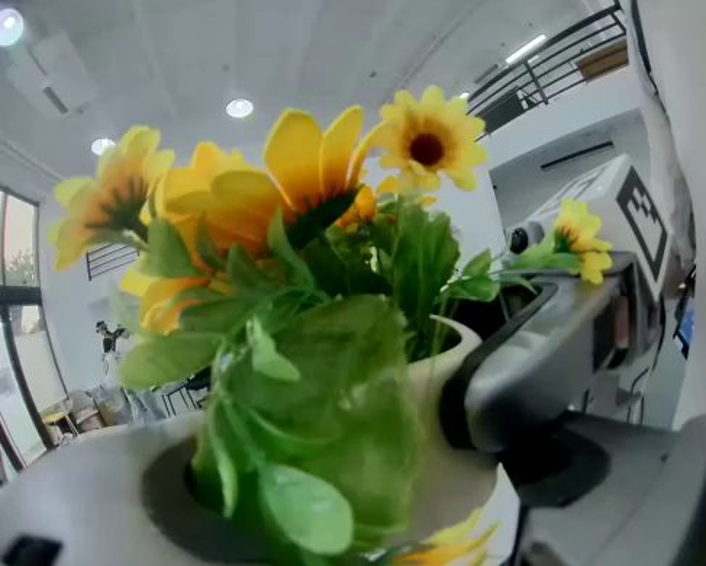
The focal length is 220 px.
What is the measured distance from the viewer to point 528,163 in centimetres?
237.1

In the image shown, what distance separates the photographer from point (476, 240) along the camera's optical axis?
1.723 metres

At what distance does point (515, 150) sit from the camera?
2.278 m

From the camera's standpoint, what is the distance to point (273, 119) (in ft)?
15.017

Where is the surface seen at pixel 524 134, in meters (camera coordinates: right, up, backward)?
(2.231, 2.123, -2.120)

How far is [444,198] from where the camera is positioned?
1944 mm

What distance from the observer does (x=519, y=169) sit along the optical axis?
253.0cm

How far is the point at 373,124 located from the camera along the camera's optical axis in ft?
18.800

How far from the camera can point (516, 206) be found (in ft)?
8.600

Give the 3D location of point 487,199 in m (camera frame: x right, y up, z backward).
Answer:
(1.121, 0.738, -1.584)

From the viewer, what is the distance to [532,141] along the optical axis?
2032mm
